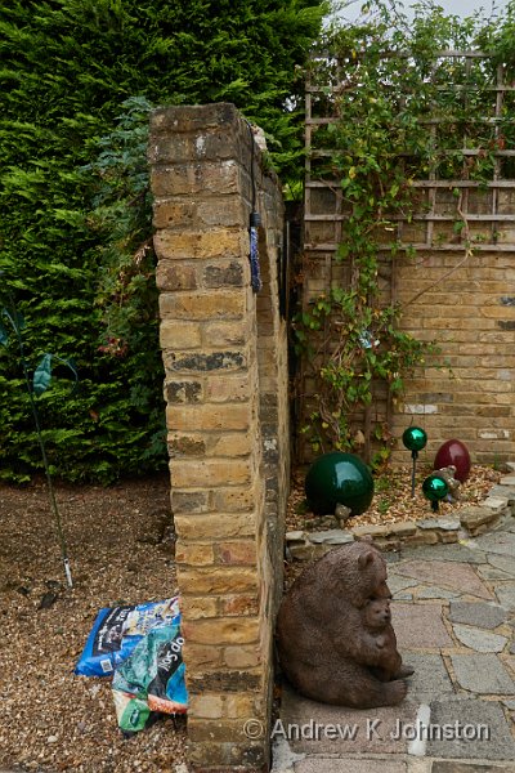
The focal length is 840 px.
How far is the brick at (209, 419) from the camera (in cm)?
222.7
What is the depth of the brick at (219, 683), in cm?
236.8
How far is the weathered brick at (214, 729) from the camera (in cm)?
240.3
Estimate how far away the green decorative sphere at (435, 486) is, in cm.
439.0
